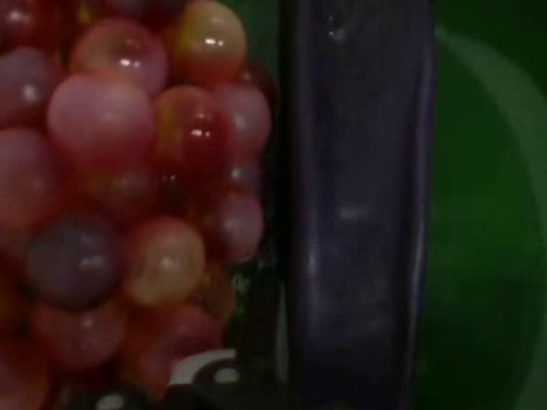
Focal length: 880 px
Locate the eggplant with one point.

(x=356, y=181)

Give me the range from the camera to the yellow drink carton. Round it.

Can't see any yellow drink carton

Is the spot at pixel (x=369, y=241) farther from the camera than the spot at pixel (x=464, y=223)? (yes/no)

No

